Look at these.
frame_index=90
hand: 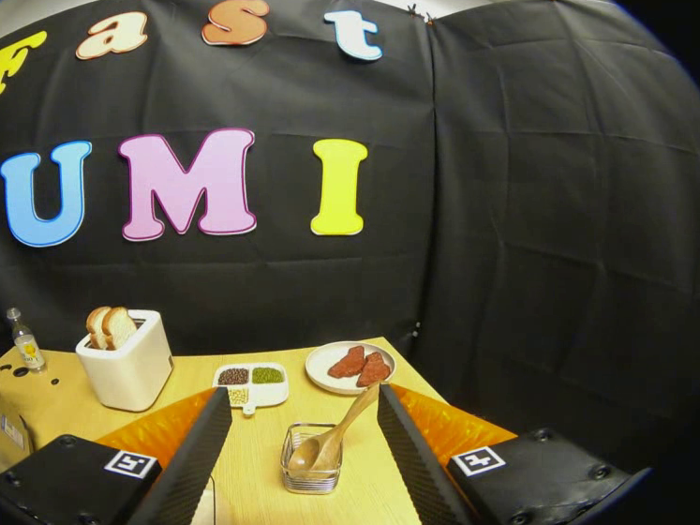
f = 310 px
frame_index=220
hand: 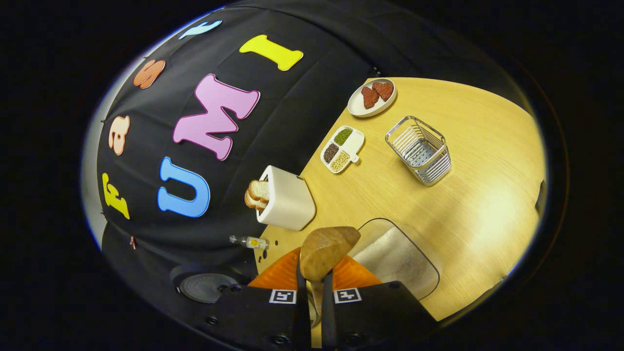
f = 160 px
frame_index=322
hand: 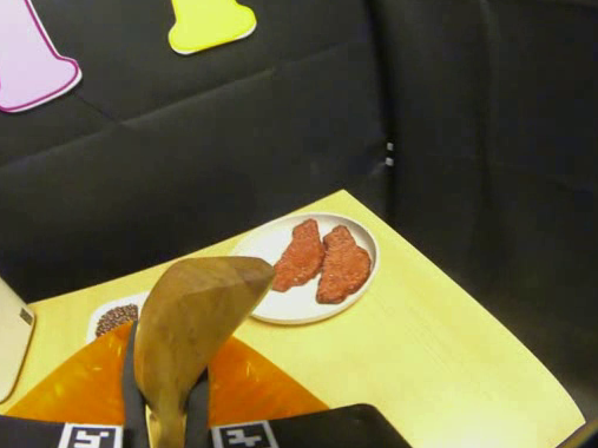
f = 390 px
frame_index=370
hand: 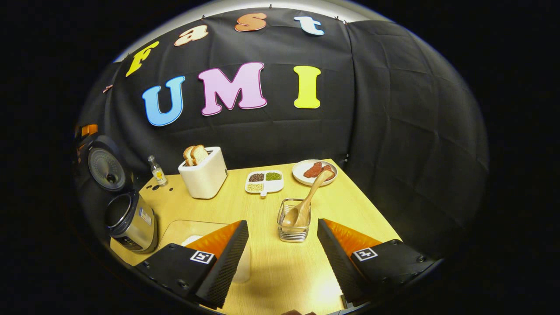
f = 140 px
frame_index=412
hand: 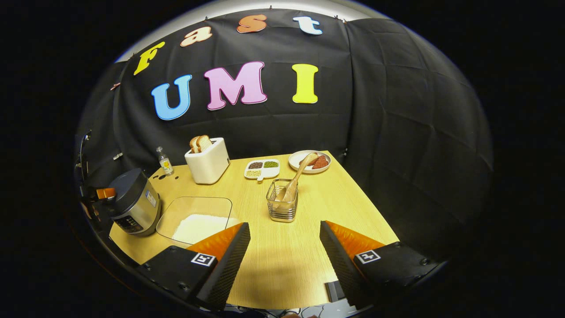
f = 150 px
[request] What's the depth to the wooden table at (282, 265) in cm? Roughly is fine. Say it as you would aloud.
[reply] twenty-four centimetres
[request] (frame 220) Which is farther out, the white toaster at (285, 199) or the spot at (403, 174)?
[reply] the white toaster at (285, 199)
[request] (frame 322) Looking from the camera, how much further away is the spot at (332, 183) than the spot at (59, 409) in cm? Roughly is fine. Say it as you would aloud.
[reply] seventy-seven centimetres
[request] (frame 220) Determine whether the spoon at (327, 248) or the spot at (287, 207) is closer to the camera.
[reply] the spoon at (327, 248)
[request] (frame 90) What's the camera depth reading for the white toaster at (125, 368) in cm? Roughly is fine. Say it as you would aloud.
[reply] thirty-seven centimetres
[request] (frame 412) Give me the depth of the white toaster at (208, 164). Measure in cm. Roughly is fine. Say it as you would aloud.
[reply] fifty-two centimetres
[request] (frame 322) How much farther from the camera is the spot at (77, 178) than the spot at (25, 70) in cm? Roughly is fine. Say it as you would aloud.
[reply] thirteen centimetres
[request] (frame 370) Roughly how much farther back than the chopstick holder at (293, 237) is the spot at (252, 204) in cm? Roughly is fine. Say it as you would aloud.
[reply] sixteen centimetres
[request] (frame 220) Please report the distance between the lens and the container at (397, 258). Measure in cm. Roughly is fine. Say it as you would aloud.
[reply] twenty-three centimetres
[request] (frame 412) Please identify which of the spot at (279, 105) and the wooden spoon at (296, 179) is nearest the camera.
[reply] the wooden spoon at (296, 179)
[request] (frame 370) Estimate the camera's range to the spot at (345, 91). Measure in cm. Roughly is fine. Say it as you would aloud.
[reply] seventy-six centimetres
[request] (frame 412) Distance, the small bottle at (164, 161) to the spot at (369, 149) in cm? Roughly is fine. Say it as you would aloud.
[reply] one hundred twenty-eight centimetres
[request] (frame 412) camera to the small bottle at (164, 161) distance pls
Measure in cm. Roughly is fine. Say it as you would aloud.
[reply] fifty-eight centimetres
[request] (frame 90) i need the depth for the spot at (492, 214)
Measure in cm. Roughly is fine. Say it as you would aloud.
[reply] eighty-seven centimetres
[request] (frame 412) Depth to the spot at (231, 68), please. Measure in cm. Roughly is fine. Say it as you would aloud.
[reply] sixty centimetres
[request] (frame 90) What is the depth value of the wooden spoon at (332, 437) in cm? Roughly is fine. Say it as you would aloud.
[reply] thirty-three centimetres
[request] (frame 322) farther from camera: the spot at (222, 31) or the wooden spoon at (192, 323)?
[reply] the spot at (222, 31)
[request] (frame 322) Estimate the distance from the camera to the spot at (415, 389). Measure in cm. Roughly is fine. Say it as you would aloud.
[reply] thirty-five centimetres
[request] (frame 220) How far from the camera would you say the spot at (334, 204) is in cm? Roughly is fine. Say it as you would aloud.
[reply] forty-four centimetres
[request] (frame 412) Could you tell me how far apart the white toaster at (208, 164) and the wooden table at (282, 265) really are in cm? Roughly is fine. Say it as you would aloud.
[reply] forty-eight centimetres
